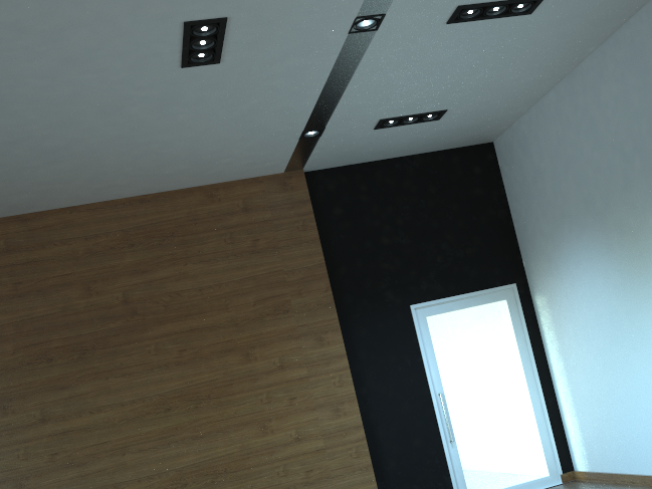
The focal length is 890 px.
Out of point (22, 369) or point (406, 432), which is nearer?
point (22, 369)

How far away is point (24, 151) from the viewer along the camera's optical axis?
6.89m

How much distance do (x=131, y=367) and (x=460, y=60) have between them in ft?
13.3

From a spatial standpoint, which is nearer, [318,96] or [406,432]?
[318,96]

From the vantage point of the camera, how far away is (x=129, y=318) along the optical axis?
8.44m

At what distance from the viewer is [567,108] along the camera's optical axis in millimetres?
8007

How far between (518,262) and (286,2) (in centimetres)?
485

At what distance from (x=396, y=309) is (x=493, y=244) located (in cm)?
130

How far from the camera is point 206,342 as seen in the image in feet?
27.9

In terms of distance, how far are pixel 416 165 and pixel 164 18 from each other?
179 inches

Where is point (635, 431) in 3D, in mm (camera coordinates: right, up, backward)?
(2777, -1668, -7706)

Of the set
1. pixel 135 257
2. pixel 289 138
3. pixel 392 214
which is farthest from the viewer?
pixel 392 214

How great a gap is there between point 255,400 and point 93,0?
4.53 meters

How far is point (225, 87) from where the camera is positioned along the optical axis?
256 inches

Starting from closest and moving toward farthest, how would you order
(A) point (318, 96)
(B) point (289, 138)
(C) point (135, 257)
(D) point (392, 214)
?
1. (A) point (318, 96)
2. (B) point (289, 138)
3. (C) point (135, 257)
4. (D) point (392, 214)

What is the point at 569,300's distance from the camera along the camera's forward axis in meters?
8.54

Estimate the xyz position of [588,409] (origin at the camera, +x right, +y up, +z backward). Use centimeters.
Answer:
(258, -161, -850)

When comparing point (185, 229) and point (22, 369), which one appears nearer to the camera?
point (22, 369)

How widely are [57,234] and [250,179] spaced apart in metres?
1.88

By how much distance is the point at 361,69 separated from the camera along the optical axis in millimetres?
6726

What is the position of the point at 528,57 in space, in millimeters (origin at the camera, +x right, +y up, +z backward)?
(1638, 1501, -7253)

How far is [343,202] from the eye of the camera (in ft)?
30.1

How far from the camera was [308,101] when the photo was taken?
23.5ft
